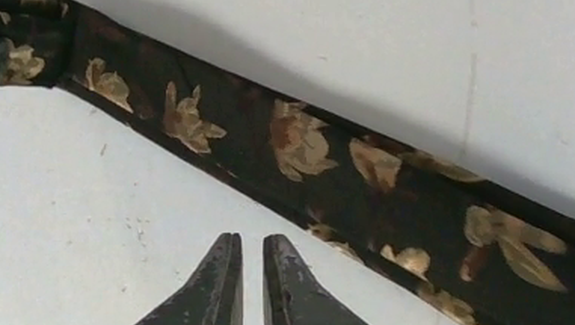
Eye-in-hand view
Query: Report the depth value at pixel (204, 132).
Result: From the viewpoint of this photo, pixel (204, 132) is 24.5 cm away.
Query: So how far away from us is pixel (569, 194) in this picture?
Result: Pixel (569, 194) has a depth from the camera of 20.3 cm.
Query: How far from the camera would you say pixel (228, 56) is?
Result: The camera's distance to pixel (228, 56) comes out to 24.9 cm.
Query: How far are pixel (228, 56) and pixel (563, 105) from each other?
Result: The real-world distance between pixel (228, 56) and pixel (563, 105) is approximately 11.9 cm.
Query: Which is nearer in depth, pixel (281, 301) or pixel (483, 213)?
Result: Out of pixel (281, 301) and pixel (483, 213), closest to the camera is pixel (281, 301).
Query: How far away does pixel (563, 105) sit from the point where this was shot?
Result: From the viewpoint of this photo, pixel (563, 105) is 20.0 cm away.
